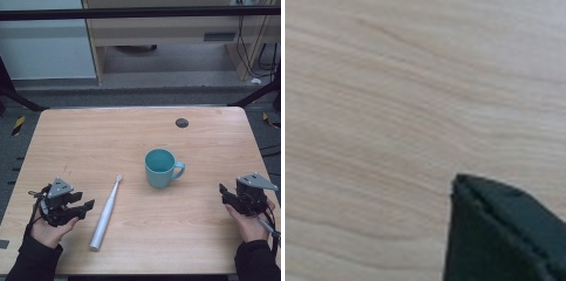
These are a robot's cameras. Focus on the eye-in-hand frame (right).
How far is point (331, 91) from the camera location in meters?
0.216

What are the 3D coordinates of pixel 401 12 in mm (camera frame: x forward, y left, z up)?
(255, 11, 51)

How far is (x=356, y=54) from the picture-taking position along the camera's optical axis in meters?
0.232

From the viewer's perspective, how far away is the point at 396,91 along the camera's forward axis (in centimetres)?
22.3

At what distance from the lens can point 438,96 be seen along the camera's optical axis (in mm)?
225

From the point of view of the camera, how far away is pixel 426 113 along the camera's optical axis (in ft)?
0.717

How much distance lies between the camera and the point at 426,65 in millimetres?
236

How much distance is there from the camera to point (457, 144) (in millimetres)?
212

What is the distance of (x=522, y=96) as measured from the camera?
235 mm

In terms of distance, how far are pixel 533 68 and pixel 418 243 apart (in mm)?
95

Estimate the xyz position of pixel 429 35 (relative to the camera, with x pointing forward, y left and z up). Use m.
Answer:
(0.248, 0.000, 0.040)

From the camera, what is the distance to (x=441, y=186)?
0.198m

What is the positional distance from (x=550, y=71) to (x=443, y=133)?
5.6 cm

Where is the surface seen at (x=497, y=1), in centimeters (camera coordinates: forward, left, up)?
(27.2, -2.7, 5.7)
